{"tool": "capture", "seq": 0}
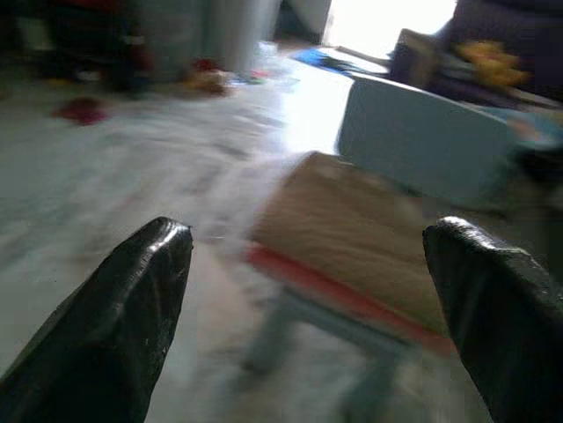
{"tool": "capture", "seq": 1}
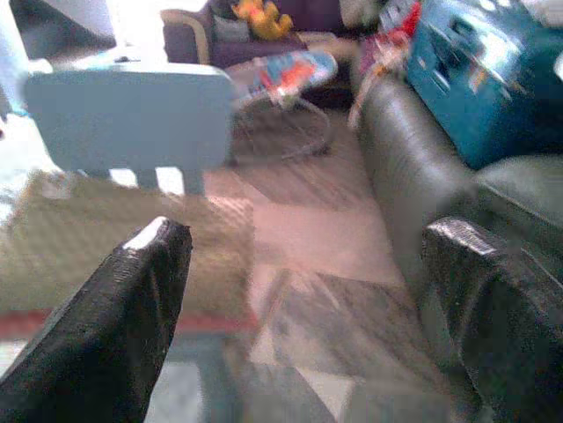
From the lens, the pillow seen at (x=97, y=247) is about 24 inches away.
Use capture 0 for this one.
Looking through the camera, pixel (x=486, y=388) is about 3 inches away.
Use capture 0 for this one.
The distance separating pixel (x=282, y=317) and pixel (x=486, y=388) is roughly 28 inches.
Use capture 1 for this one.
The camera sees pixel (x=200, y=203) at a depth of 28 inches.
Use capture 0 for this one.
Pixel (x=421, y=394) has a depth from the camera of 35 inches.
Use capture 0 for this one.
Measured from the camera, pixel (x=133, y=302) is 3 inches away.
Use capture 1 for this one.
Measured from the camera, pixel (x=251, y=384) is 34 inches away.
